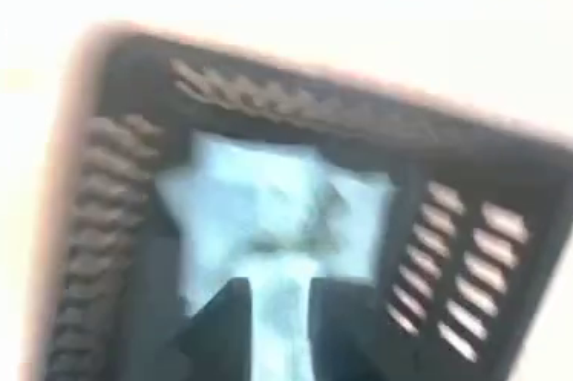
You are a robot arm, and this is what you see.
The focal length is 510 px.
Q: Please give the horizontal and the vertical move that line up the jaws with the bin seen at (363,118).
A: right 0.9 inches; down 1.4 inches
B: left 0.9 inches; down 1.4 inches
C: left 0.9 inches; up 1.4 inches
D: right 0.9 inches; up 1.4 inches
A: D
Q: Along the approach direction, how far is the bin seen at (363,118) past the fingertips?
A: 0.7 inches
B: 1.1 inches
A: B
